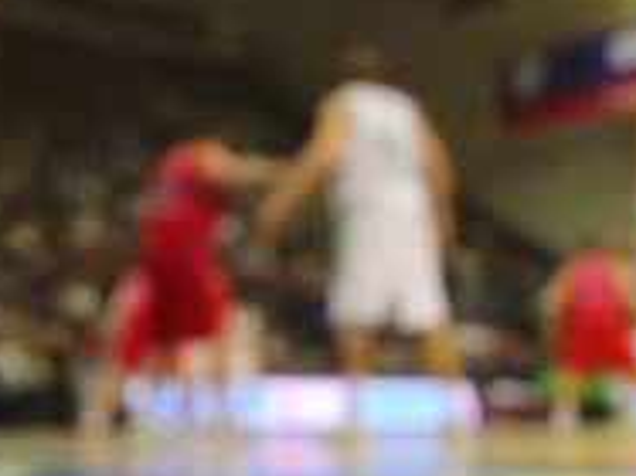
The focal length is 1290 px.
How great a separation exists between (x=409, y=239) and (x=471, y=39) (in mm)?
14555

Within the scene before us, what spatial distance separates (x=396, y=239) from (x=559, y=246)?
13305 millimetres

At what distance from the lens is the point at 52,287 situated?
13658mm

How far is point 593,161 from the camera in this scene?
18.0 meters

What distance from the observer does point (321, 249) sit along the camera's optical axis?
16512mm

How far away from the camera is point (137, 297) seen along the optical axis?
22.2ft

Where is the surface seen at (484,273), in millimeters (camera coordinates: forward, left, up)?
(16564, -2103, -452)

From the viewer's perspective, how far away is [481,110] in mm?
19621

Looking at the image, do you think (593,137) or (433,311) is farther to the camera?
(593,137)

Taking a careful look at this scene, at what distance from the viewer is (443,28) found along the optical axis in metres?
20.2

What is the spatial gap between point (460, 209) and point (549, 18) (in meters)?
3.03

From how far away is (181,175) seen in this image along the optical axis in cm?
627

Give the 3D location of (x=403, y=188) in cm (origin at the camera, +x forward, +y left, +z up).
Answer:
(563, -36, 21)

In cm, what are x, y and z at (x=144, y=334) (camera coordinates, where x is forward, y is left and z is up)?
(647, 88, -49)

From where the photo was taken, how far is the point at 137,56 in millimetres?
20638

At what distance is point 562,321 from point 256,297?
19.1ft

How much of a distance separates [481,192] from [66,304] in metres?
8.13

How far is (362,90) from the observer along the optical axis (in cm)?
557

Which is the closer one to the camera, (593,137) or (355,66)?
(355,66)

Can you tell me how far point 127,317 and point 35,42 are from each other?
42.7ft
